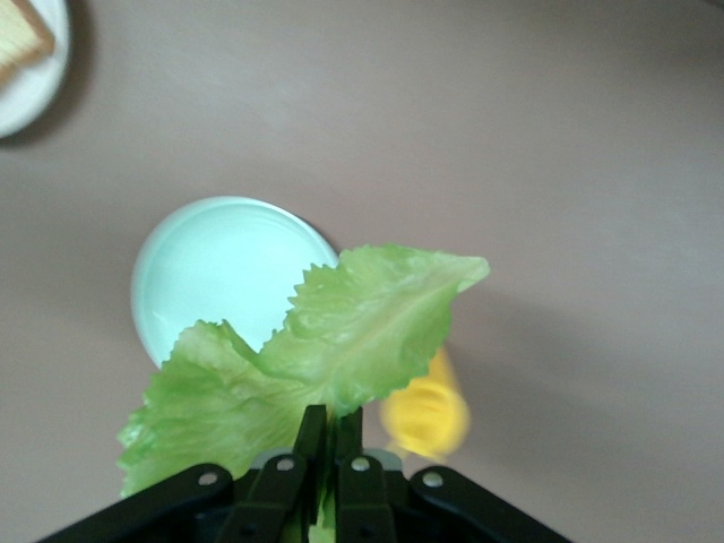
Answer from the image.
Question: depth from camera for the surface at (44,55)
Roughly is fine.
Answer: 385 millimeters

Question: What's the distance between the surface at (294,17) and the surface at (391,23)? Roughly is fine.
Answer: 84 millimeters

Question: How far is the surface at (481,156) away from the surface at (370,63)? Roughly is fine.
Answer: 124 millimeters

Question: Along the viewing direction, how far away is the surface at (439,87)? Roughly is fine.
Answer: 373 millimeters

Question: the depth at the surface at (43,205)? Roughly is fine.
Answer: 421 millimeters

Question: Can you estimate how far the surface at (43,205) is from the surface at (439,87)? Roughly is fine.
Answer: 390 millimeters

